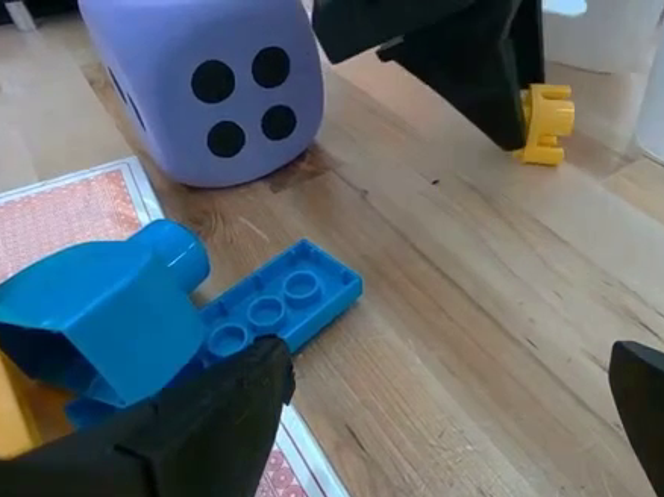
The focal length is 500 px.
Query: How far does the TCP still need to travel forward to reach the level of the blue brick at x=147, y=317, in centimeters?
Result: around 2.6 cm
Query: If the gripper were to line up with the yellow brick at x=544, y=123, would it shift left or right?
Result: right
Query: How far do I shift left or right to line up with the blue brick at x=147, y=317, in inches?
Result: 3.2 in to the left
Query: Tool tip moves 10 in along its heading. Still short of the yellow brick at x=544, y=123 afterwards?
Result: no
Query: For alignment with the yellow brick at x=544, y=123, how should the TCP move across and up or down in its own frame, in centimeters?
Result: 5.4 cm to the right, 4.1 cm up
